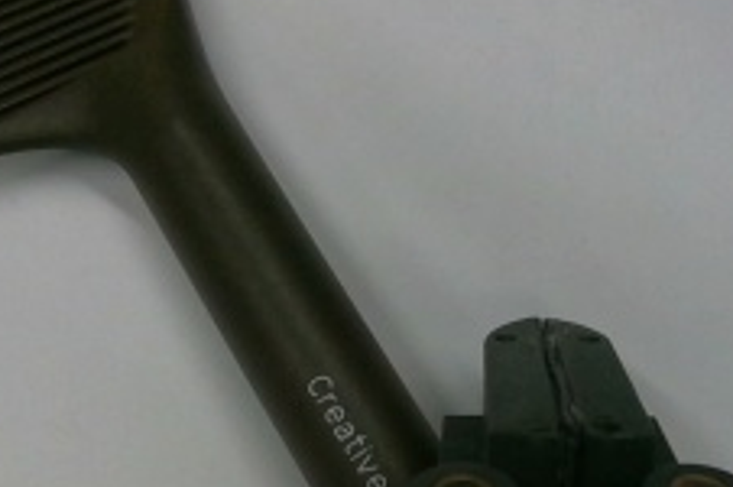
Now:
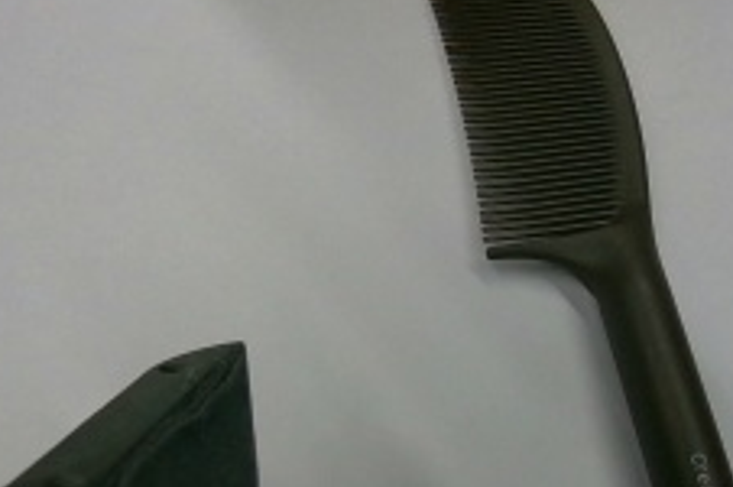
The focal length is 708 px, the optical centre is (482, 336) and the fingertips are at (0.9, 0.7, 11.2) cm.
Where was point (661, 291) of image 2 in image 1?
[219, 134]
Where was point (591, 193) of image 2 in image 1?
[82, 16]
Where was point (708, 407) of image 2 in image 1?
[340, 292]
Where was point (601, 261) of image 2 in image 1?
[107, 117]
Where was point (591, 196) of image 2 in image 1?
[82, 22]
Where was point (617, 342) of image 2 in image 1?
[174, 231]
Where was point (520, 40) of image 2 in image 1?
out of view
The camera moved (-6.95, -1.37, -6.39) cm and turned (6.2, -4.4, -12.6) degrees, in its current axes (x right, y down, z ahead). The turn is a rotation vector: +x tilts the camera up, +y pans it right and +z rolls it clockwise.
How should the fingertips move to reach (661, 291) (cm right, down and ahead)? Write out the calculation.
Match in image 1: (219, 134)
Lens distortion: small
With the camera's turn undone = (219, 134) rotated by (-6.2, 4.4, 12.6) degrees = (324, 174)
Shift in x = 324 - 661 = -337 px
Pixels from centre = 324 - 482 = -158 px
Depth = (focal length * move right - pixels from centre * move ahead) / shift = (708 * (-6.95) - (-158) * (-6.39)) / (-337) = (-4920.6 - 1009.62) / (-337) = -5930.22 / (-337) = 17.6 cm
Right of the camera = (x - centre x) * depth / focal length = (661 - 482) * 17.6 / 708 = 4.4 cm
Down from the camera = (y - centre y) * depth / focal length = (291 - 336) * 17.6 / 708 = -1.1 cm
From the fingertips = (right, down, depth) - fingertips = (4.4, -1.1, 17.6) - (0.9, 0.7, 11.2) = (3.5, -1.8, 6.4) cm
Between the fingers? no
